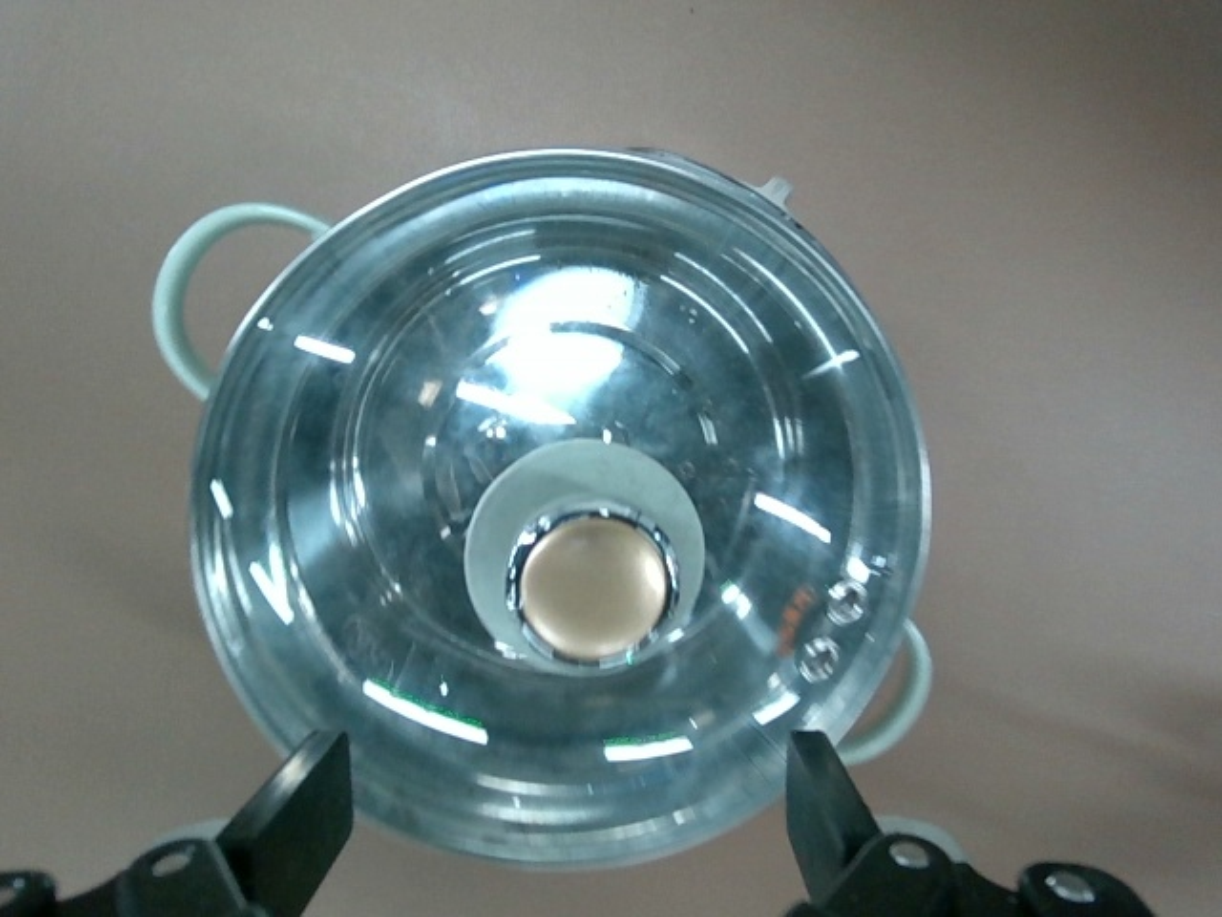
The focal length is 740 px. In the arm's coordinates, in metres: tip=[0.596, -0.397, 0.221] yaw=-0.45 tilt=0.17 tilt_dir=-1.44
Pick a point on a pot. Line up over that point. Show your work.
Pot: at (560, 516)
Where the gripper would land: (566, 674)
Gap right in the image ≈ 0.000 m
Gap up in the image ≈ 0.041 m
Image right, in the arm's axes = (cos(yaw), sin(yaw)) = (cos(-0.45), sin(-0.45)) = (0.900, -0.435)
Image up, in the arm's axes = (-sin(yaw), cos(yaw)) = (0.435, 0.900)
Move = gap right · image right + gap up · image up = 0.000 · (0.900, -0.435) + 0.041 · (0.435, 0.900) = (0.018, 0.037) m
Target = tip + move = (0.596, -0.397) + (0.018, 0.037) = (0.614, -0.360) m
Length of the move = √(0.018² + 0.037²) = 0.041 m
Lined up already (within 0.02 m)? 0.041 ≥ 0.02, so no
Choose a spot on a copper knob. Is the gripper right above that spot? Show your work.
Copper knob: at (590, 587)
Where the gripper would land: (566, 674)
Gap right in the image ≈ 0.007 m
Gap up in the image ≈ 0.025 m
Image right, in the arm's axes = (cos(yaw), sin(yaw)) = (cos(-0.45), sin(-0.45)) = (0.900, -0.435)
Image up, in the arm's axes = (-sin(yaw), cos(yaw)) = (0.435, 0.900)
Move = gap right · image right + gap up · image up = 0.007 · (0.900, -0.435) + 0.025 · (0.435, 0.900) = (0.017, 0.019) m
Target = tip + move = (0.596, -0.397) + (0.017, 0.019) = (0.613, -0.378) m
Length of the move = √(0.017² + 0.019²) = 0.025 m
Lined up (within 0.02 m)? 0.025 ≥ 0.02, so no
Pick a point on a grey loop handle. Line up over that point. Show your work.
Grey loop handle: at (174, 279)
Where the gripper would land: (566, 674)
Gap right in the image ≈ -0.121 m
Gap up in the image ≈ 0.106 m
Image right, in the arm's axes = (cos(yaw), sin(yaw)) = (cos(-0.45), sin(-0.45)) = (0.900, -0.435)
Image up, in the arm's axes = (-sin(yaw), cos(yaw)) = (0.435, 0.900)
Move = gap right · image right + gap up · image up = -0.121 · (0.900, -0.435) + 0.106 · (0.435, 0.900) = (-0.063, 0.148) m
Target = tip + move = (0.596, -0.397) + (-0.063, 0.148) = (0.533, -0.249) m
Length of the move = √((-0.063)² + 0.148²) = 0.161 m
Lined up already (within 0.02 m)? 0.161 ≥ 0.02, so no
